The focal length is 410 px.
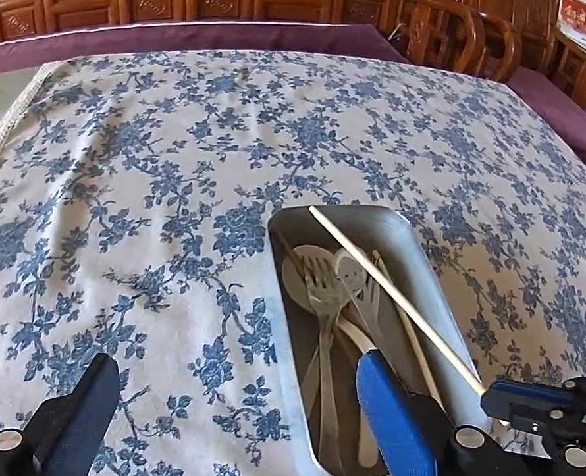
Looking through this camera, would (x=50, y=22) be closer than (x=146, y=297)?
No

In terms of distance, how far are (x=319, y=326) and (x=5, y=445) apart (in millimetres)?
232

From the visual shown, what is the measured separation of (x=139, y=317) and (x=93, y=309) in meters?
0.04

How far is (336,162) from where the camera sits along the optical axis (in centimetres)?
46.8

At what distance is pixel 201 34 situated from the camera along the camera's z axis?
106.1 centimetres

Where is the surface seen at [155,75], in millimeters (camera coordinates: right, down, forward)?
(-209, -258, 573)

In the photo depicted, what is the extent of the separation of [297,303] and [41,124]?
0.43 meters

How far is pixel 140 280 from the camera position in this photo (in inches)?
12.52

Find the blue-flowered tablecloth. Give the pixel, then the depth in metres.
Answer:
(142,200), 0.383 metres

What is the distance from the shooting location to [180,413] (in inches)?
9.72

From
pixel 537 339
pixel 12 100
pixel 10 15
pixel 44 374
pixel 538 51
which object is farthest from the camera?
pixel 538 51

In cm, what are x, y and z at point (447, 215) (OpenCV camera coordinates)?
(17.6, -2.6, 43.7)

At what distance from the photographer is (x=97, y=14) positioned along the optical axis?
1085mm

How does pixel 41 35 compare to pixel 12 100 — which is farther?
pixel 41 35

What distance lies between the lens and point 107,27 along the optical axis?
42.38 inches

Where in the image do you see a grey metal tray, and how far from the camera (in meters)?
(404, 258), 0.340 meters

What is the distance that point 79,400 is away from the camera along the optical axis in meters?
0.09

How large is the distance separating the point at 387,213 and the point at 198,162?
21.4 centimetres

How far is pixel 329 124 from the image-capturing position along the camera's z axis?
1.756 ft
